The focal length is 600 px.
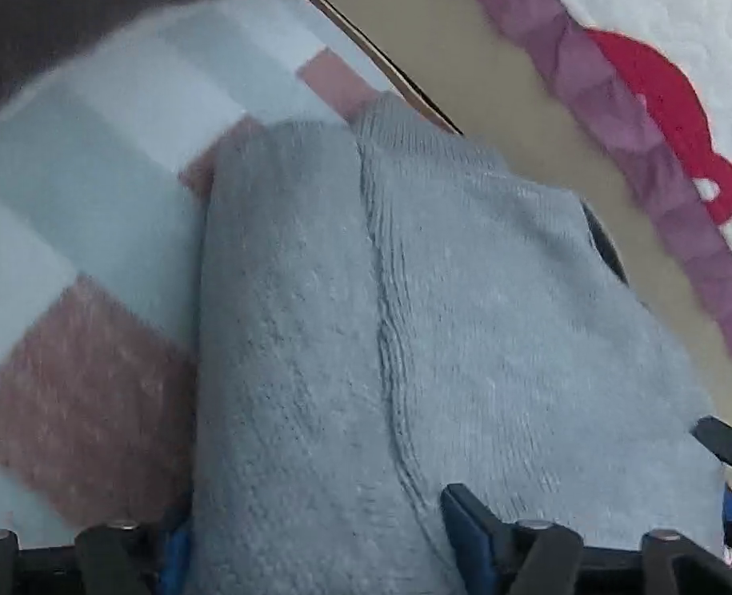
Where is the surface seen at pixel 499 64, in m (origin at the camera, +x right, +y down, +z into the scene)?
(0.092, -0.162, 0.382)

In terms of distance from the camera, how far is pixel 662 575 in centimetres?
7.9

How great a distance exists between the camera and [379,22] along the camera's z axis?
0.382 m

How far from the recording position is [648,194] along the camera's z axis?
1.344ft

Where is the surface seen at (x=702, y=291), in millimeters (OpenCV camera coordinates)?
(279, -15, 440)

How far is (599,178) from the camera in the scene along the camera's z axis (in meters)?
0.413

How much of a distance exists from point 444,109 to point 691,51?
0.185m

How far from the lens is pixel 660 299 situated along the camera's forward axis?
454 mm

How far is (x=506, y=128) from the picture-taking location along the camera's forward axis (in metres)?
0.407

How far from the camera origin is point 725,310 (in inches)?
17.52

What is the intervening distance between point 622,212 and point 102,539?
42.4 centimetres

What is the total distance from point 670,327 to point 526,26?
272 mm

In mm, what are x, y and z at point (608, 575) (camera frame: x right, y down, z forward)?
(42, 44, 86)

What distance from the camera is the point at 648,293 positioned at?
17.85 inches

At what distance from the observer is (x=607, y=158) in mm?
403

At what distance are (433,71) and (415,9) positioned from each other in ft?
0.152

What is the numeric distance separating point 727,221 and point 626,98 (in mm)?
128
